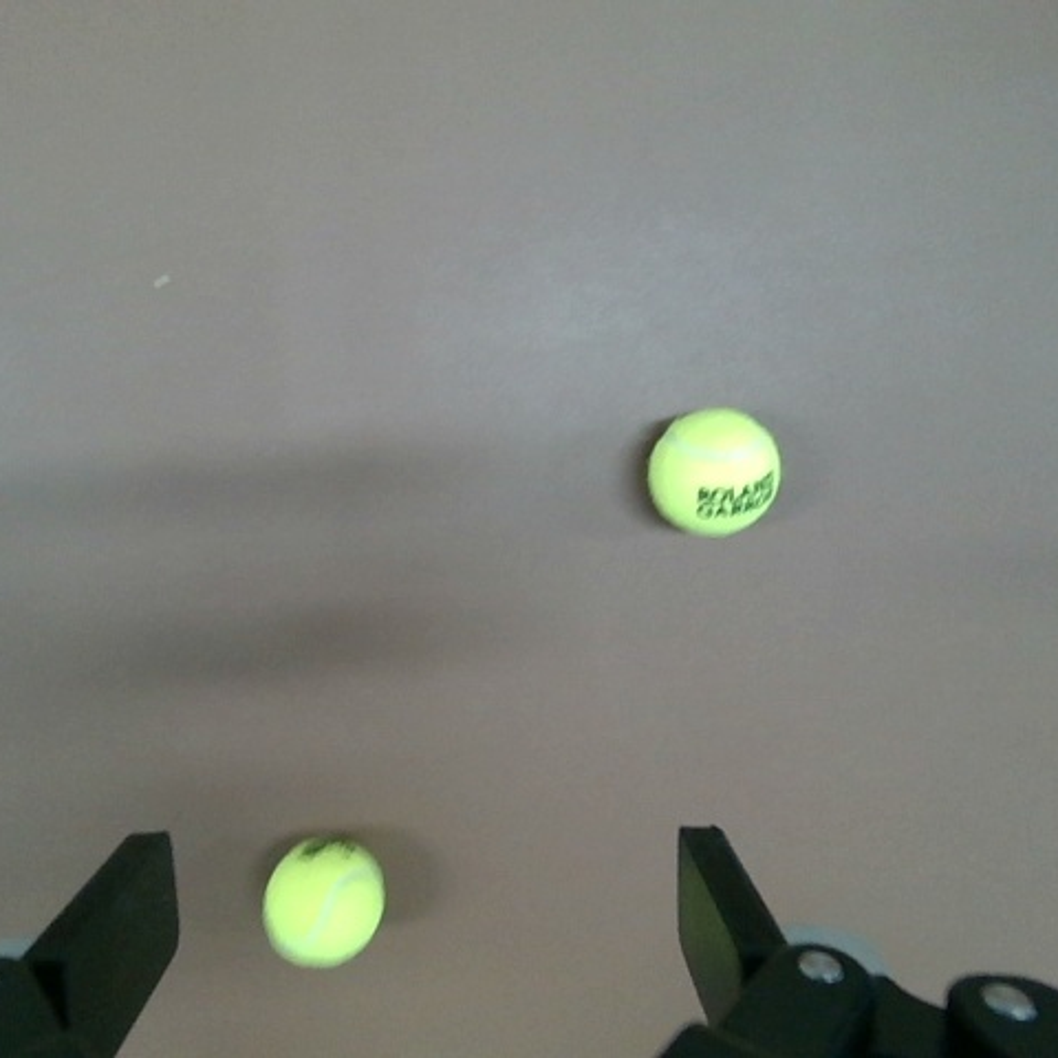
need width of the yellow-green tennis ball located at (715, 463) roughly 6.7 cm
